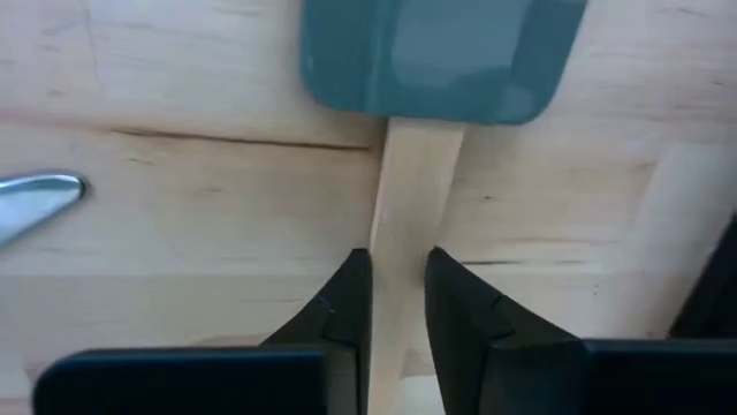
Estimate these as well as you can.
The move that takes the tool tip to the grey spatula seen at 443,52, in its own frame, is 0.00 metres right, 0.06 metres up and 0.01 metres back.
